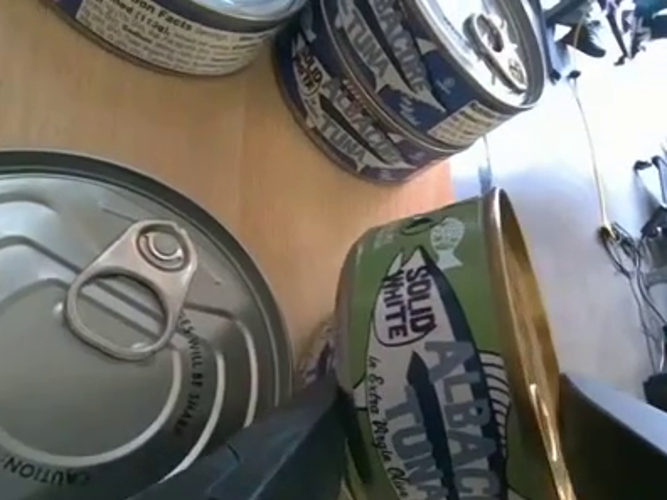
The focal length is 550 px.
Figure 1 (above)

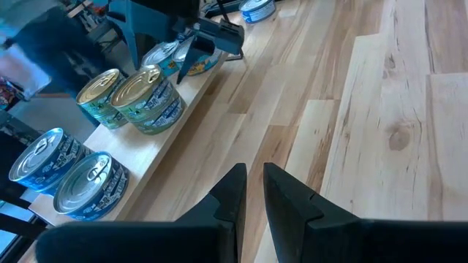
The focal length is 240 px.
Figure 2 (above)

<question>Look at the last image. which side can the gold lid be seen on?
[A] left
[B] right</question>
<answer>A</answer>
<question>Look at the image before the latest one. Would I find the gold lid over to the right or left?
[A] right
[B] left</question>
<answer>A</answer>
